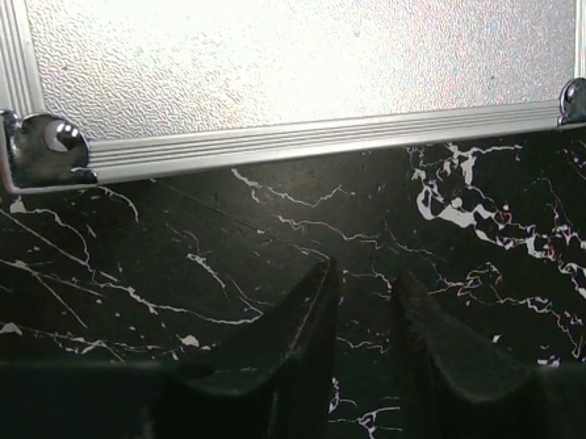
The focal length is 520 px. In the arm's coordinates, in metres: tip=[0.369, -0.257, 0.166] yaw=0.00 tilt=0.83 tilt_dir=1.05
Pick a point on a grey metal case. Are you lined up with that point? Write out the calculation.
Grey metal case: pixel (163, 32)
Spot straight below the gripper: (236, 205)
Gap right in the picture ≈ -0.052 m
Gap up in the picture ≈ 0.062 m
Picture right, in the arm's axes = (cos(yaw), sin(yaw)) = (cos(0.00), sin(0.00)) = (1.000, 0.000)
Picture up, in the arm's axes = (-sin(yaw), cos(yaw)) = (0.000, 1.000)
Move = gap right · picture right + gap up · picture up = -0.052 · (1.000, 0.000) + 0.062 · (0.000, 1.000) = (-0.052, 0.062) m
New position = tip + move = (0.369, -0.257) + (-0.052, 0.062) = (0.317, -0.195) m
Length of the move = √((-0.052)² + 0.062²) = 0.081 m
Lined up (within 0.02 m)? 0.081 ≥ 0.02, so no
